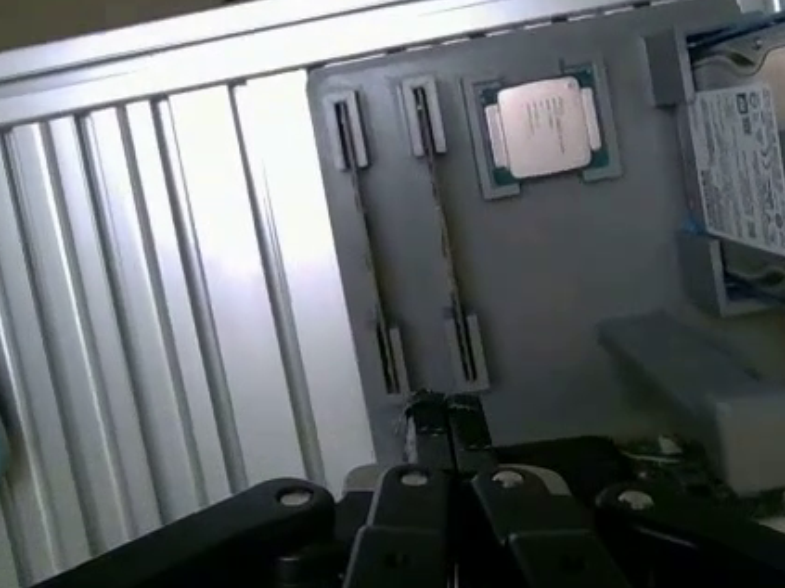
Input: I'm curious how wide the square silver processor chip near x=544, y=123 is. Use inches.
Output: 1.9 inches
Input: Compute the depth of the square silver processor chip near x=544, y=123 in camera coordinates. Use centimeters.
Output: 33.0 centimeters
